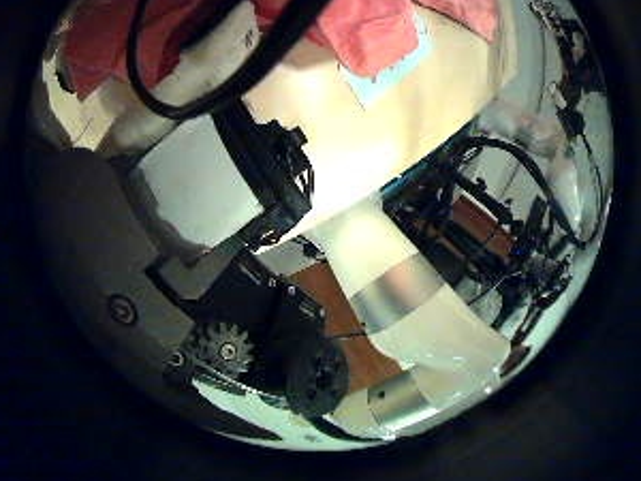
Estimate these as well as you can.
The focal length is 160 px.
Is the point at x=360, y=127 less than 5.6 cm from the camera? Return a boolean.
False

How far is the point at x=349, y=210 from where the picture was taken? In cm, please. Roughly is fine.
It's roughly 19 cm from the lens.

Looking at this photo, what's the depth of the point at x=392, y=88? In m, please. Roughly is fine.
It's about 0.08 m away.

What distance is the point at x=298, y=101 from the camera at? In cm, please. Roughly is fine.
Estimated at 7 cm.

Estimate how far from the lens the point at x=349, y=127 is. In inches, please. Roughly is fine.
4 in or so.

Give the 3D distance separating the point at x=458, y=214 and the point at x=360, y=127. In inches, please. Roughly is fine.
That's roughly 64 in.

